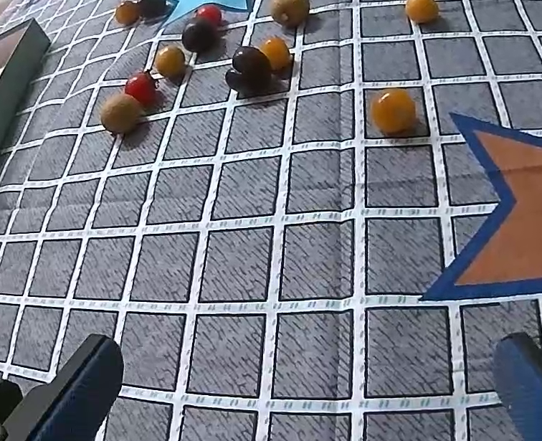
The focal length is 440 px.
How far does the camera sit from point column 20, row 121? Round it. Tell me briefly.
0.34 m or so.
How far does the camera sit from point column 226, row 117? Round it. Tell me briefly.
0.26 m or so.
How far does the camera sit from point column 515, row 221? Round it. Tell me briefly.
0.18 m or so.
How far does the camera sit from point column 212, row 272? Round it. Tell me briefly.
0.21 m or so.
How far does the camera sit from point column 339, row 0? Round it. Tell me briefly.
0.29 m or so.
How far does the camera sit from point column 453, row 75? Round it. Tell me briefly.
0.23 m or so.
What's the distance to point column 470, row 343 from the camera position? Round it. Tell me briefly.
Somewhere near 0.16 m.
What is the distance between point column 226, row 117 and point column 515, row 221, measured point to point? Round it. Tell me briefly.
About 0.17 m apart.
